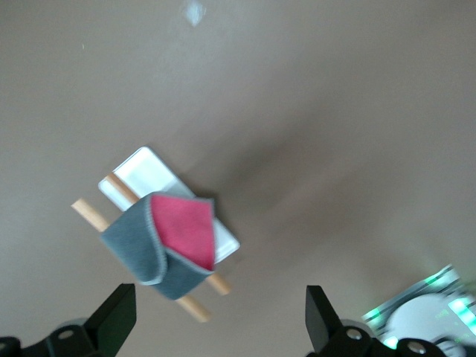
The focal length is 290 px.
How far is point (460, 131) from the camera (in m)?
0.477
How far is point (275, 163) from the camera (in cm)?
47.8
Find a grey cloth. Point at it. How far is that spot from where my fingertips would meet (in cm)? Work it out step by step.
Where the fingertips would meet: at (222, 290), depth ≈ 16.4 cm
Grey cloth: at (131, 237), depth ≈ 35.6 cm
Ahead = object depth - fingertip depth = 35.6 - 16.4 = 19.2 cm
Right of the fingertips ≈ -12.5 cm
Down from the fingertips ≈ 0.7 cm
Straight-line distance = √(ahead² + right² + down²) = √(19.2² + (-12.5)² + 0.7²) = 22.9 cm
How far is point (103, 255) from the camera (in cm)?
51.7
